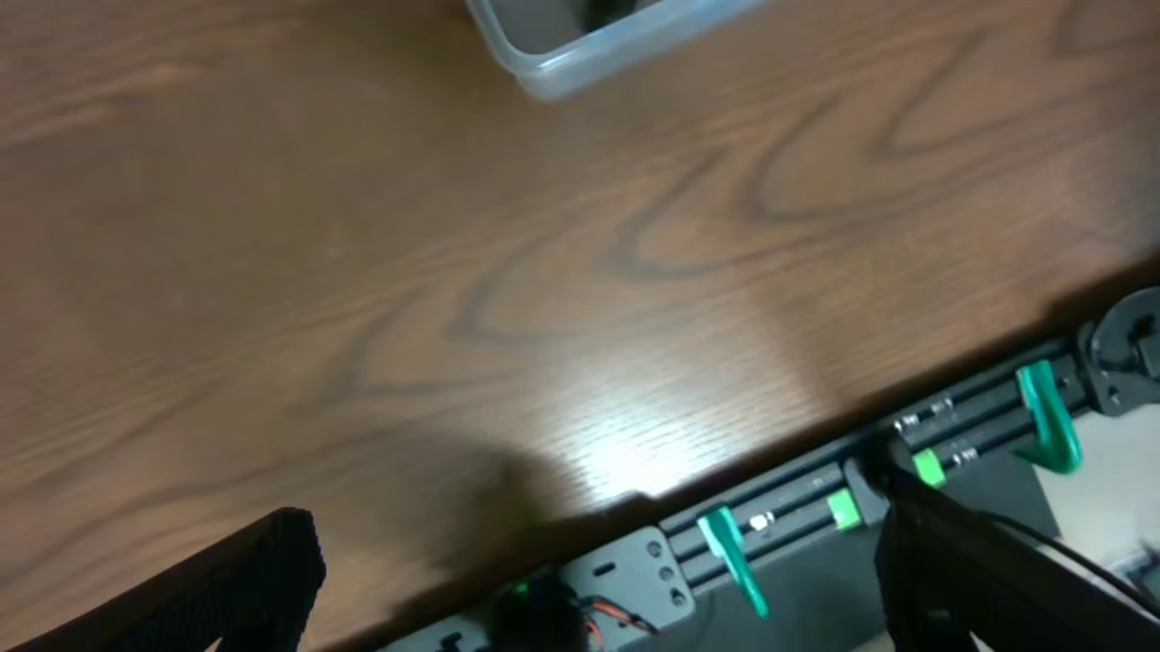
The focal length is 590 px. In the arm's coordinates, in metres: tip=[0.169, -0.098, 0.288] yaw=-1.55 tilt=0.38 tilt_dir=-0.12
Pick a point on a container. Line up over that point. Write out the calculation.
Container: at (557, 57)
Spot straight below the gripper: (558, 341)
Offset right in the image ≈ -0.002 m
Offset up in the image ≈ 0.148 m
Image right, in the arm's axes = (cos(yaw), sin(yaw)) = (cos(-1.55), sin(-1.55)) = (0.021, -1.000)
Image up, in the arm's axes = (-sin(yaw), cos(yaw)) = (1.000, 0.021)
Move = offset right · image right + offset up · image up = -0.002 · (0.021, -1.000) + 0.148 · (1.000, 0.021) = (0.148, 0.005) m
Goal = tip + move = (0.169, -0.098) + (0.148, 0.005) = (0.317, -0.093) m
Distance to move = √(0.148² + 0.005²) = 0.148 m
Lined up already (within 0.02 m)? 0.148 ≥ 0.02, so no
